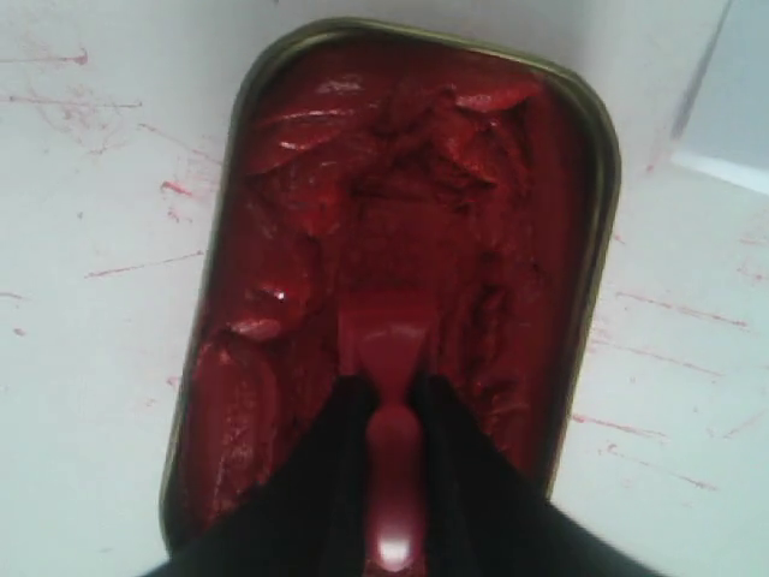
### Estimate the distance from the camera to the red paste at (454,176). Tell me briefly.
The depth is 12.2 centimeters.

